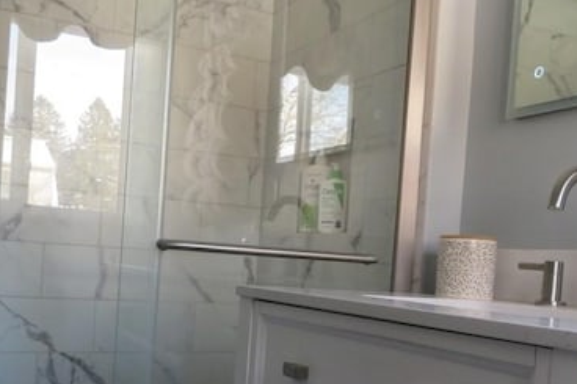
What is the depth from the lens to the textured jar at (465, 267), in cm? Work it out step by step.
Opposite edges: (465, 235), (465, 299)
Actual size across the line of sight ≈ 12.9 cm
Size in the image = 299 − 235 = 64 px
Focal length ≈ 720 px
Depth = focal length × actual size ÷ size in the image = 720 × 12.9 ÷ 64 = 145.1 cm
